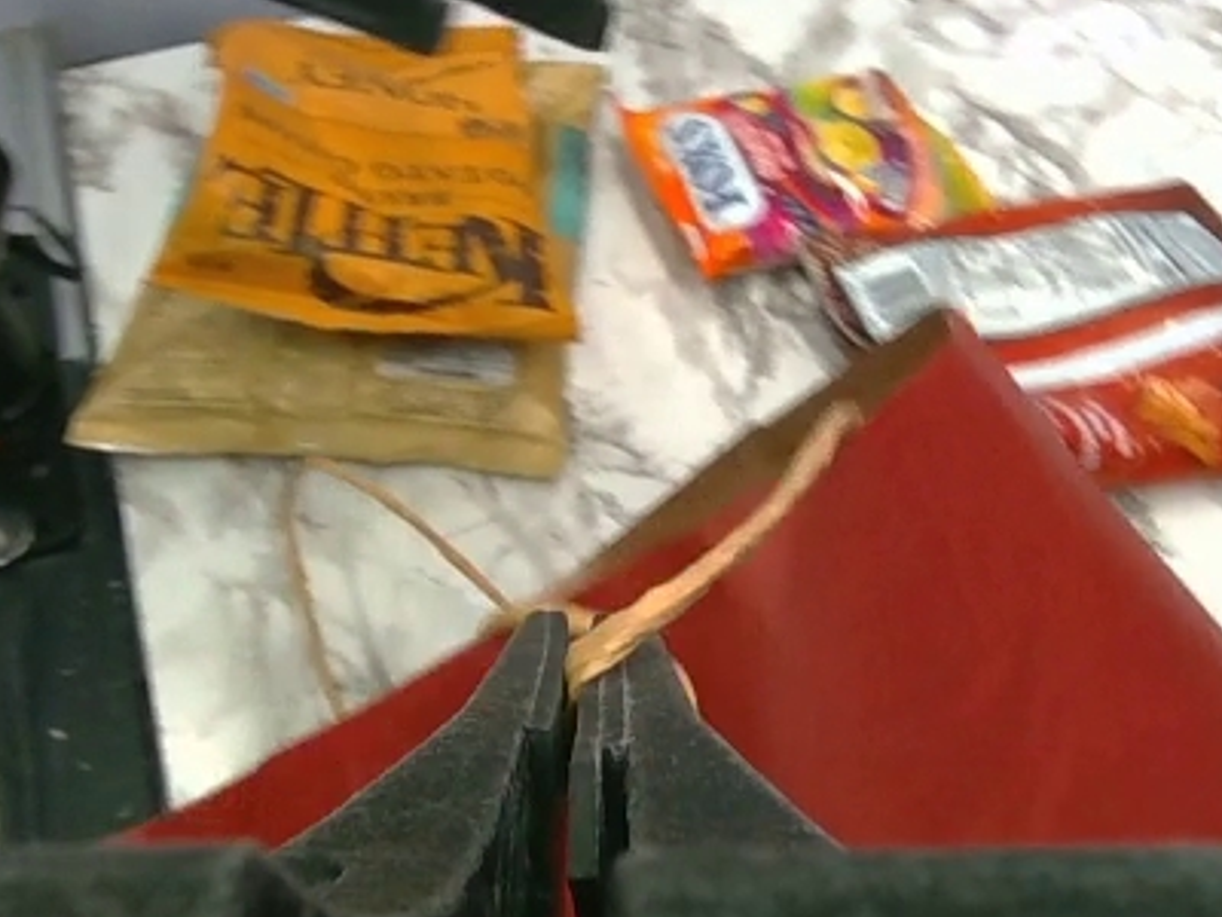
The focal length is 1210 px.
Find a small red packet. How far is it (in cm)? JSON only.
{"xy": [780, 166], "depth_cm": 60.6}
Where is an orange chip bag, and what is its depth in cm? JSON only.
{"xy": [386, 218], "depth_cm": 51.5}
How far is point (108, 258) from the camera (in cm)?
61.4
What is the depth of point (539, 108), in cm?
65.1
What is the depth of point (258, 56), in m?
0.574
